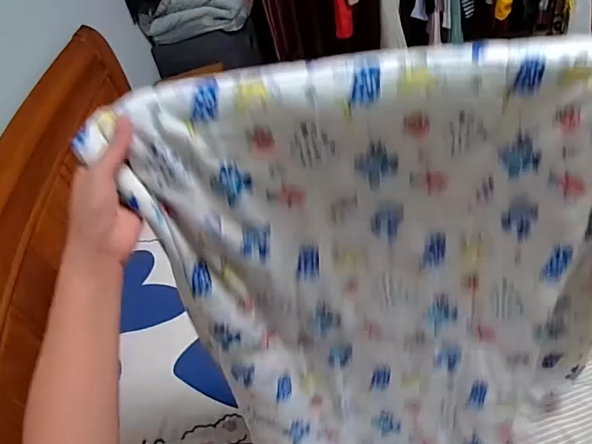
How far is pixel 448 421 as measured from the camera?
0.539 m

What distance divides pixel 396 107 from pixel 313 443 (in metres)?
0.466

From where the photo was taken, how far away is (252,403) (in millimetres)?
567

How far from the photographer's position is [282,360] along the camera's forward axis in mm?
556

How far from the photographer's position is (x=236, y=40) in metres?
2.135

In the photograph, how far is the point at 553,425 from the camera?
2.214ft

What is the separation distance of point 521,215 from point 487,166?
62 millimetres

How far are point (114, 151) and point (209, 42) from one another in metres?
1.910

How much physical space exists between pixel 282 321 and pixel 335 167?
0.653 ft

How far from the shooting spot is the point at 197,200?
0.426 meters

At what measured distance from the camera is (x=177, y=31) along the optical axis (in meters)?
2.035

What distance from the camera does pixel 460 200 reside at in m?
0.430

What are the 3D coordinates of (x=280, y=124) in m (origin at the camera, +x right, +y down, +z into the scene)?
(-0.015, -0.081, 0.394)

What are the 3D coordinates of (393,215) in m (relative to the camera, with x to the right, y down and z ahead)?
(0.095, -0.006, 0.457)

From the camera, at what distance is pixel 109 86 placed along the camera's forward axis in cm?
150.6

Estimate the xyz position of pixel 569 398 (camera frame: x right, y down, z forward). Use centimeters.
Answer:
(47.3, 32.3, 69.9)
